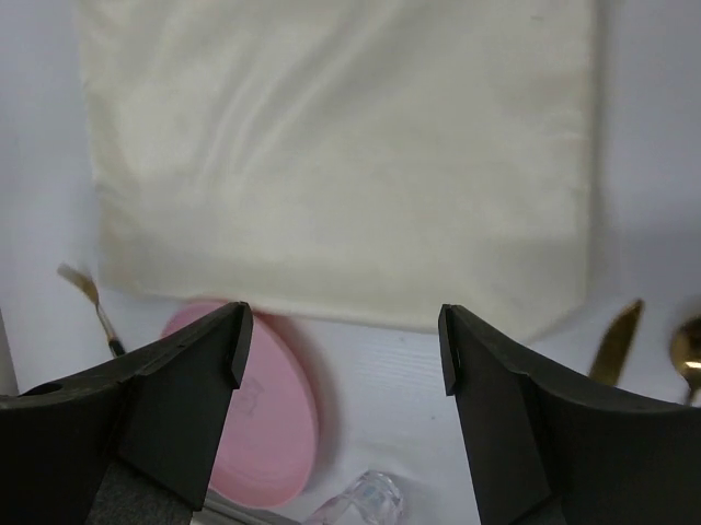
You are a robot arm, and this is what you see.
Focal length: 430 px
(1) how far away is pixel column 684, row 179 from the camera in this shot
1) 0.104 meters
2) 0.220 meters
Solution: 2
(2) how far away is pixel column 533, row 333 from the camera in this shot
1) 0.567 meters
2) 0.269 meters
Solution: 2
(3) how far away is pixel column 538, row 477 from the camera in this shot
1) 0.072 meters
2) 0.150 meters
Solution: 1
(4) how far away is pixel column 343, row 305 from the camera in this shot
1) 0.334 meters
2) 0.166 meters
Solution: 1
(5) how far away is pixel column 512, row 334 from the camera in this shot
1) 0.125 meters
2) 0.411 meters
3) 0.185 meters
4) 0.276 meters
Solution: 4
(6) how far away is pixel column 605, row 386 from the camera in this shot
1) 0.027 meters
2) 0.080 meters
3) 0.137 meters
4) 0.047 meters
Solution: 2
